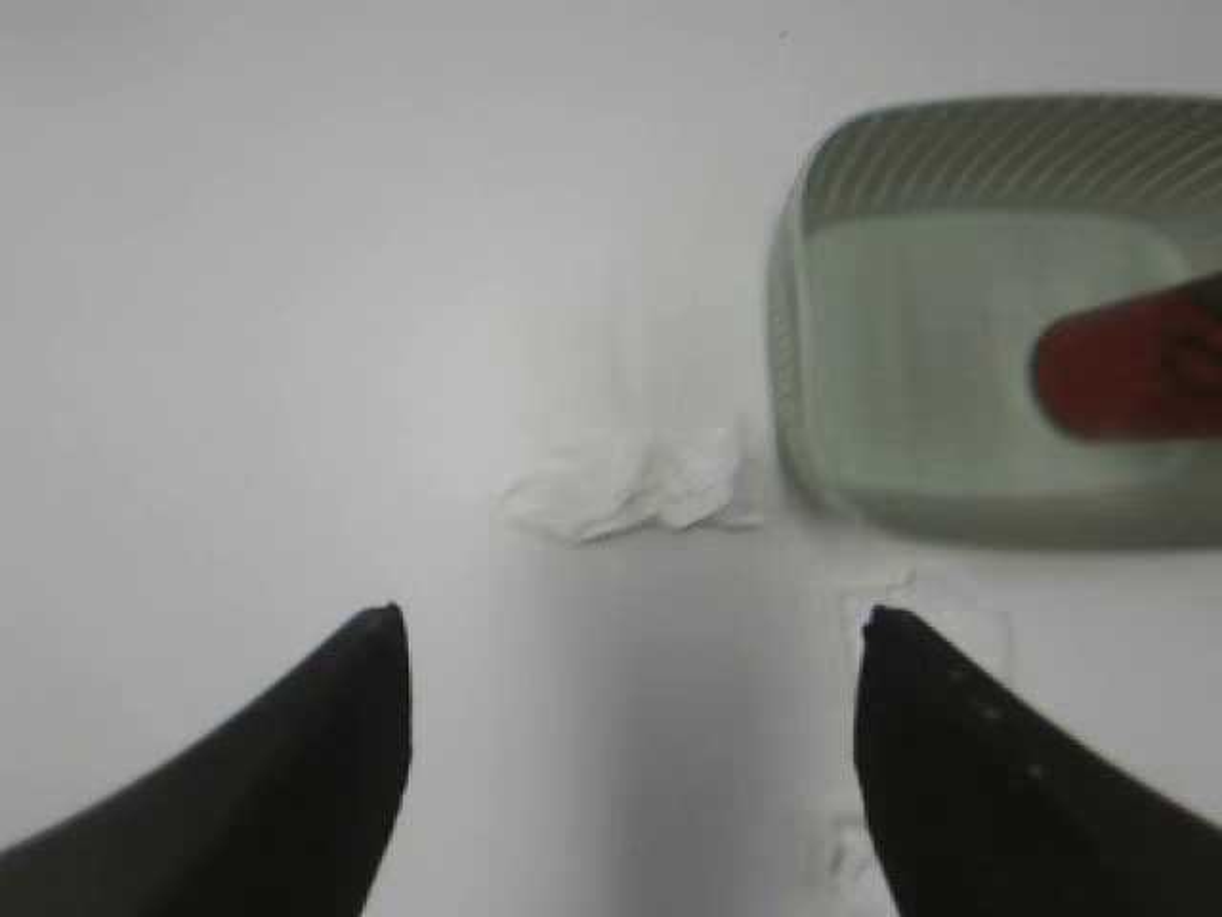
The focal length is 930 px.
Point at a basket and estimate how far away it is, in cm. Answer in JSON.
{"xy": [802, 381], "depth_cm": 38.7}
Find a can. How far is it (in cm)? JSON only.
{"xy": [1137, 373], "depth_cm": 33.9}
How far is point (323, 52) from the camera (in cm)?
38.1
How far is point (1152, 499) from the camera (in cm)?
38.3
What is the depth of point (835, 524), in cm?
38.3
